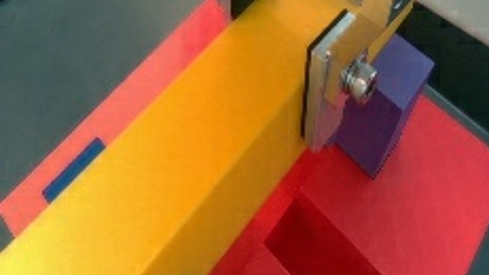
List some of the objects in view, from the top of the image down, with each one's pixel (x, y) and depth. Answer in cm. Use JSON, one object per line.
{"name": "purple block", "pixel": [369, 134], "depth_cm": 18.3}
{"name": "blue block", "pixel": [96, 147], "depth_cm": 15.1}

